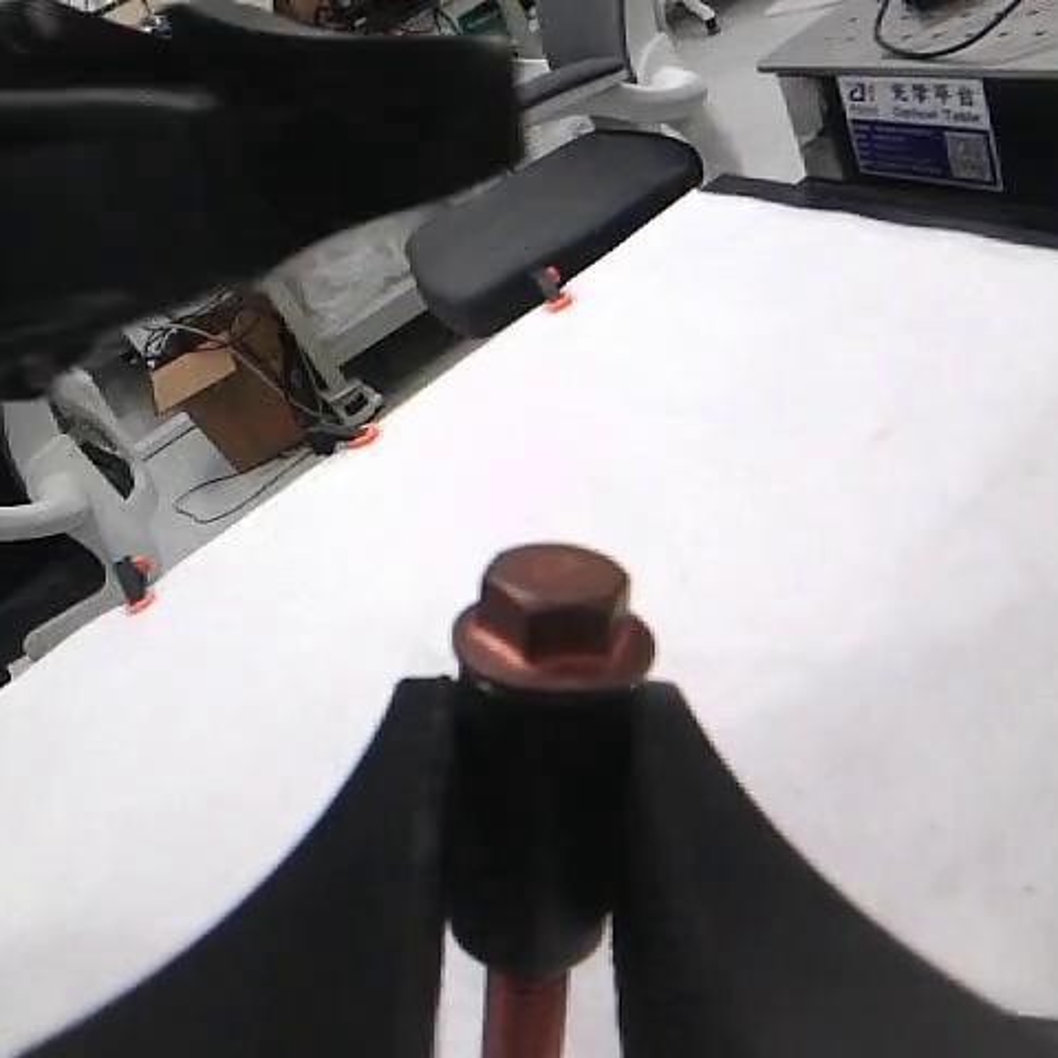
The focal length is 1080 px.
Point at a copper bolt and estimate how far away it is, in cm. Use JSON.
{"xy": [552, 627], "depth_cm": 10.3}
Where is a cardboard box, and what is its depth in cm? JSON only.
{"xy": [228, 391], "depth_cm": 236.5}
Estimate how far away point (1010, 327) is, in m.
0.49
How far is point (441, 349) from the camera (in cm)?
246.9
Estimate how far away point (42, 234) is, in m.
0.12
